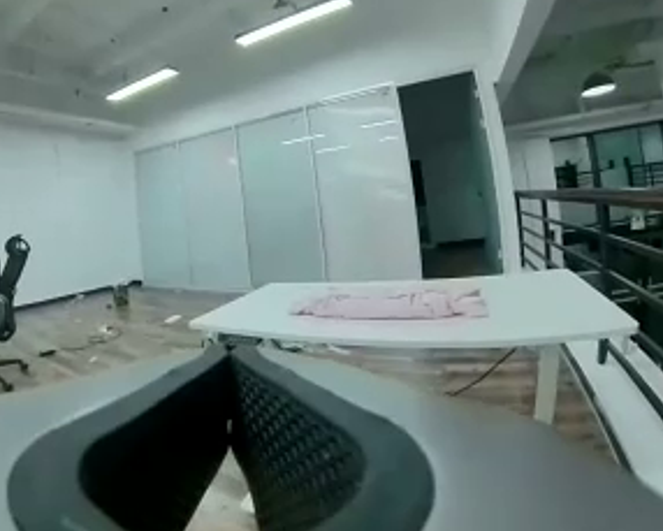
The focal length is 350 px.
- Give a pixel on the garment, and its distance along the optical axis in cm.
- (392, 304), 97 cm
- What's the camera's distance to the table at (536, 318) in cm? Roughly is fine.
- Its depth is about 83 cm.
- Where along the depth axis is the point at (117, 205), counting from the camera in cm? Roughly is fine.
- About 450 cm.
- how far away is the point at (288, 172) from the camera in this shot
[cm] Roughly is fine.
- Estimated at 393 cm.
